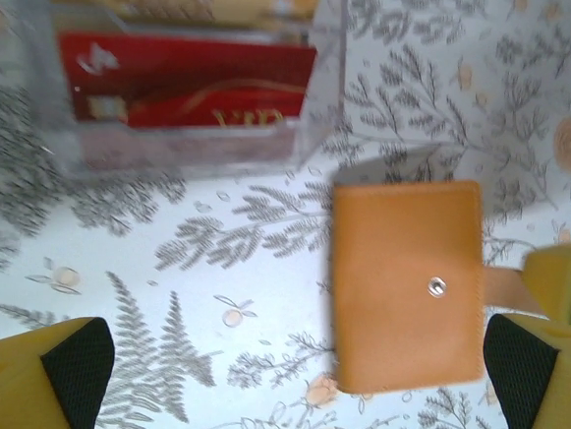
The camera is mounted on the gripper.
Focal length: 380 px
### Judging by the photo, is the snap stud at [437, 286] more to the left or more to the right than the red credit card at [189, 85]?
Right

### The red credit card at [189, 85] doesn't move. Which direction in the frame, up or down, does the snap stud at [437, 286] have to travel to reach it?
Up

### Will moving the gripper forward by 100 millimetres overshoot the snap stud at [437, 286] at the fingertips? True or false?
True

